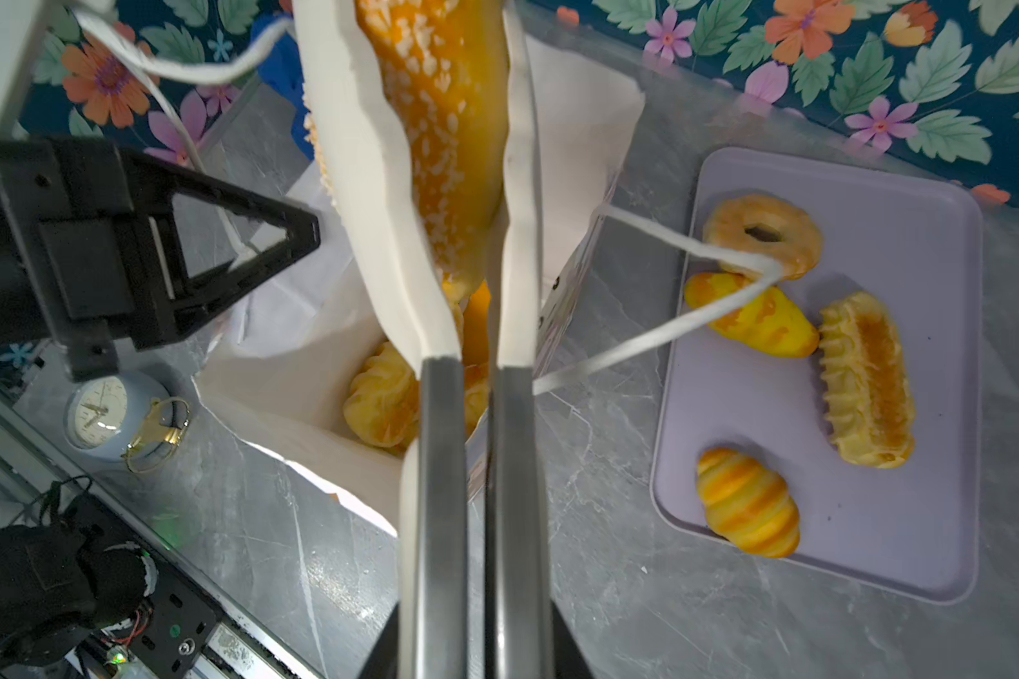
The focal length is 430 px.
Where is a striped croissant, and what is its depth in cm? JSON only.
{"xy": [748, 501], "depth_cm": 35.0}
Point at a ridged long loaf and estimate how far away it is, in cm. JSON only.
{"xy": [866, 382], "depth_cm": 37.0}
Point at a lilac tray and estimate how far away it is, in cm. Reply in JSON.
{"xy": [896, 556], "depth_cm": 37.9}
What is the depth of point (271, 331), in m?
0.22
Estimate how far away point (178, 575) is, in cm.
42.0
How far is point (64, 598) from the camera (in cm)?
31.6
